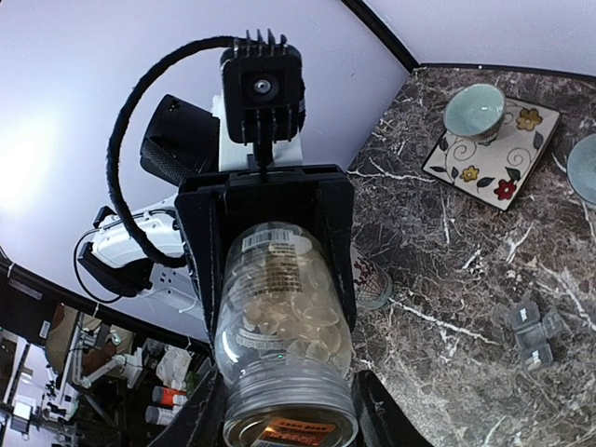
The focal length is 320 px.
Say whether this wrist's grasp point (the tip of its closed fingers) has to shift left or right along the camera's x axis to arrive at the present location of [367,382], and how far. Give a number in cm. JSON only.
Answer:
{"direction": "right", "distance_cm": 2.2}

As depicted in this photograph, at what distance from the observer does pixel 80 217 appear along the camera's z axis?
62.8 centimetres

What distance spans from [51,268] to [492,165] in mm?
965

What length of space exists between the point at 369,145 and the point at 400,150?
113 mm

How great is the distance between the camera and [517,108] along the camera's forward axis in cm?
43.6

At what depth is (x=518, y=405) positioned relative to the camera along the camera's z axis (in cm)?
27.6

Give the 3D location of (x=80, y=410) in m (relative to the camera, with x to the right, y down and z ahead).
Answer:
(-2.365, 2.109, 2.649)

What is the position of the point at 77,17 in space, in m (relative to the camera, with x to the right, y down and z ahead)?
(-0.445, -0.435, 0.470)

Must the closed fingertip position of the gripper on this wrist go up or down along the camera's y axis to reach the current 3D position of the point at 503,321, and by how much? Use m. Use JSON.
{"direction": "down", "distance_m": 0.079}

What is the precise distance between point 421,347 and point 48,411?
350.9 cm

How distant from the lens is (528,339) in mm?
293

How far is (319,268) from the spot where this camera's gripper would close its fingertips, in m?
0.05

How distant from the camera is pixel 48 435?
1.95 m

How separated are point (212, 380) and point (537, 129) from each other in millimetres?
565

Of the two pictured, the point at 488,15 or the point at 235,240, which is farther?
the point at 488,15

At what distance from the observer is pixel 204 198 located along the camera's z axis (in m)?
0.16

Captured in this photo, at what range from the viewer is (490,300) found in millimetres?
375

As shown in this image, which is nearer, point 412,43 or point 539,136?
point 539,136

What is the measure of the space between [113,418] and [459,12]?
4253 millimetres

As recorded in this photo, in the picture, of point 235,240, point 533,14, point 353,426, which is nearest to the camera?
point 353,426

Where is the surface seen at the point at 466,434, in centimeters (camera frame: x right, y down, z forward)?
(22.9, 27.2, 30.7)

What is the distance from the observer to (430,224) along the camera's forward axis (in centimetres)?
51.7

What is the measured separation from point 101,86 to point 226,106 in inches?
23.67

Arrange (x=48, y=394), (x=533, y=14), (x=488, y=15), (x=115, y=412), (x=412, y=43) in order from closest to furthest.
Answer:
(x=533, y=14) → (x=488, y=15) → (x=412, y=43) → (x=48, y=394) → (x=115, y=412)

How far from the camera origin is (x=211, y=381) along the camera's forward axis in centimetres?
8.3

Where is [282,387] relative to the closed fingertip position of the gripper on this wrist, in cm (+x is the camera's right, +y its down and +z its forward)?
(-0.2, -0.9, -1.8)
